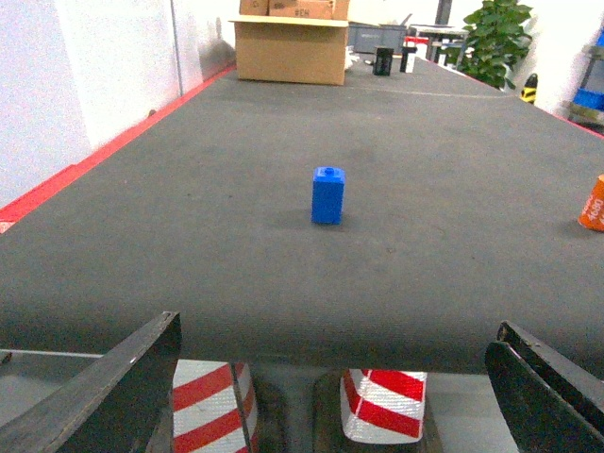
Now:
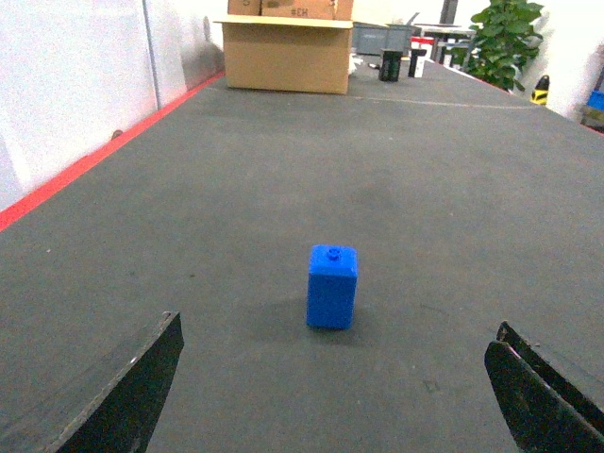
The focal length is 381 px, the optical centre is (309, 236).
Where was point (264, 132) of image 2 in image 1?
[273, 112]
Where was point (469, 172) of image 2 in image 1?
[439, 141]
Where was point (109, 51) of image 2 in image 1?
[147, 44]
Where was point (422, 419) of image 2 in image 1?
[383, 263]
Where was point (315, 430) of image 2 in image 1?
[317, 266]
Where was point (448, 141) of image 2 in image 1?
[427, 120]
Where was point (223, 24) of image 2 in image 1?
[235, 22]
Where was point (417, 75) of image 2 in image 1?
[408, 71]
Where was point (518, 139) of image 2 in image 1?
[487, 120]
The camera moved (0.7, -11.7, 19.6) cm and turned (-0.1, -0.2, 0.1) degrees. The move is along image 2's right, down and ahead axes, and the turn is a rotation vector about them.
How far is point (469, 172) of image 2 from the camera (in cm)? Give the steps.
In image 1: (439, 141)
Lens distortion: small
Without the rotation = (439, 141) rotated by (0.1, 0.2, -0.1) degrees = (440, 140)
Shift in y = 140 - 172 = -32 px
Pixels from centre = 140 - 236 = -96 px
Depth = (focal length * move down - pixels from centre * move ahead) / shift = (381 * (-11.7) - (-96) * 19.6) / (-32) = (-4457.7 - (-1881.6)) / (-32) = -2576.1 / (-32) = 80.5 cm
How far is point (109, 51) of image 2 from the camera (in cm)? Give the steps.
In image 1: (147, 44)
Lens distortion: small
Without the rotation = (147, 44) rotated by (0.1, 0.2, -0.1) degrees = (148, 44)
Shift in x = 148 - 109 = 39 px
Pixels from centre = 148 - 309 = -161 px
Depth = (focal length * move right - pixels from centre * move ahead) / shift = (381 * 0.7 - (-161) * 19.6) / 39 = (266.7 - (-3155.6)) / 39 = 3422.3 / 39 = 87.8 cm
